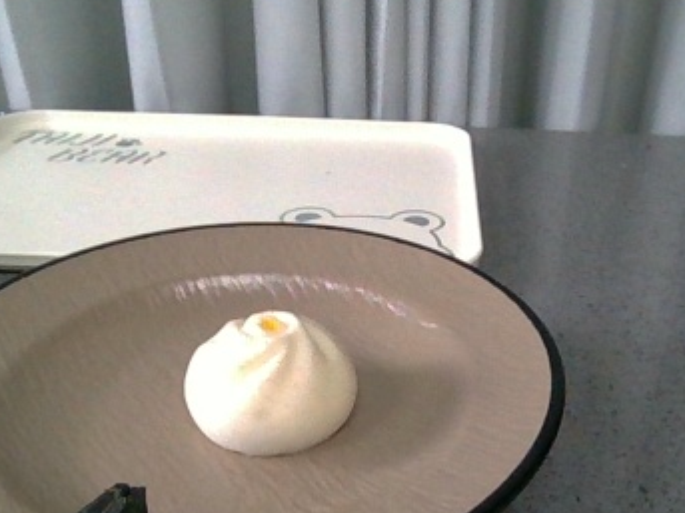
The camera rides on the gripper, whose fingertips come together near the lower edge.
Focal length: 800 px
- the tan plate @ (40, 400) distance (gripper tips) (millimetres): 222
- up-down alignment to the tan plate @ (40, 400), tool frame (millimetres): 91 down
